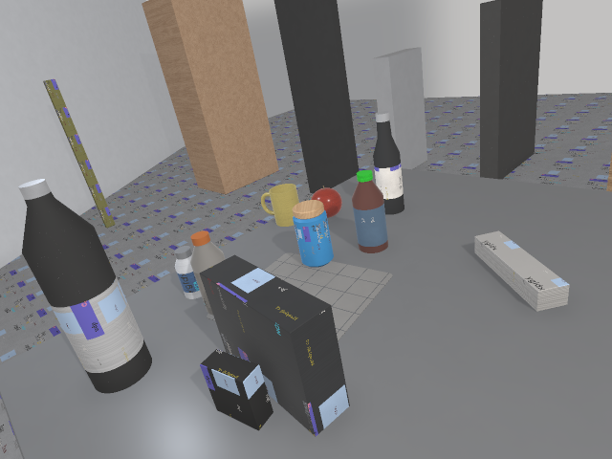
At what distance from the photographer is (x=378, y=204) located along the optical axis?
78.8 centimetres

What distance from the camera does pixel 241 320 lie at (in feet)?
1.670

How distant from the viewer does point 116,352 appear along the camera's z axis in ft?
1.916

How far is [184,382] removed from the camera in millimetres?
598

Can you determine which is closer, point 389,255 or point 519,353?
point 519,353

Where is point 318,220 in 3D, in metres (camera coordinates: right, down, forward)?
(0.024, -0.017, 0.772)

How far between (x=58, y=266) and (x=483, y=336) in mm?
564

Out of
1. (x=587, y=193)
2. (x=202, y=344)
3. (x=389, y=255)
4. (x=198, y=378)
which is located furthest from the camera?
(x=587, y=193)

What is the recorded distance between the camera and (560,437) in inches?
16.81

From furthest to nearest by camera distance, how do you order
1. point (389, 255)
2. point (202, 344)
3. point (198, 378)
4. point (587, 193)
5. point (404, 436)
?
point (587, 193) → point (389, 255) → point (202, 344) → point (198, 378) → point (404, 436)

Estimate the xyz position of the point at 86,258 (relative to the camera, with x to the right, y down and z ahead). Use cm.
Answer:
(-28.2, 3.7, 53.4)

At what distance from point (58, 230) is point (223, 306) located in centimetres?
22.3

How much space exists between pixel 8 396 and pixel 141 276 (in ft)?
5.648

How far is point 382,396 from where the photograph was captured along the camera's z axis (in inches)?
20.20

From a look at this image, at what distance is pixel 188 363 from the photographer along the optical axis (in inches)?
24.86

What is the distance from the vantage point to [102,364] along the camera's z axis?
58.2 cm

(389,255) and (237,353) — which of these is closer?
(237,353)

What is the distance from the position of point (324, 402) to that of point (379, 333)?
0.565ft

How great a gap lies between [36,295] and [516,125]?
301.1 cm

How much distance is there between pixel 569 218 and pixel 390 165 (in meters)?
0.366

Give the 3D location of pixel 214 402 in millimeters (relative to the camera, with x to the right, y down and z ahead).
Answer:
(-117, 221, 531)

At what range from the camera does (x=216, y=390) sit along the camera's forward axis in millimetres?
513

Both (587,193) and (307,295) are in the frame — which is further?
(587,193)
